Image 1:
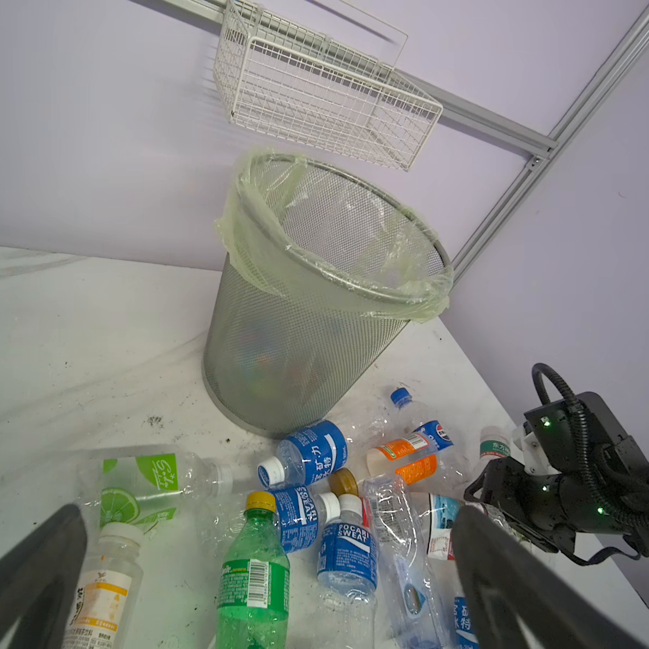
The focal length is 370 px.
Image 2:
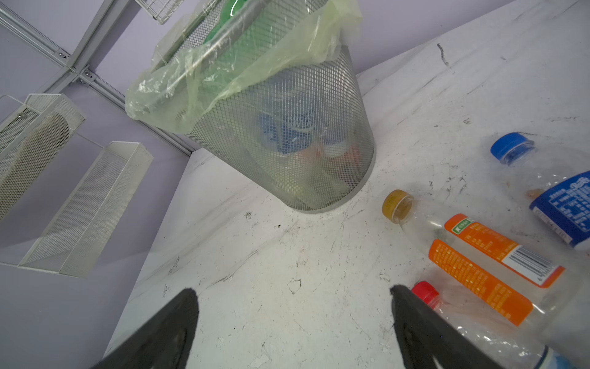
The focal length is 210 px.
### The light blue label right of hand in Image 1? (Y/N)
Y

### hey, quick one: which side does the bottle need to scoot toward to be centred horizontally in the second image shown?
left

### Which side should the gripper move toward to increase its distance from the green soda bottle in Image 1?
right

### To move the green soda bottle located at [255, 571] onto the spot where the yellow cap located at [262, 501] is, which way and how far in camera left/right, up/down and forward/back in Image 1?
right by 0.004 meters; up by 0.028 meters; forward by 0.057 meters

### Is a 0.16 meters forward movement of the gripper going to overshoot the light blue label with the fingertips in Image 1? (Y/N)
N

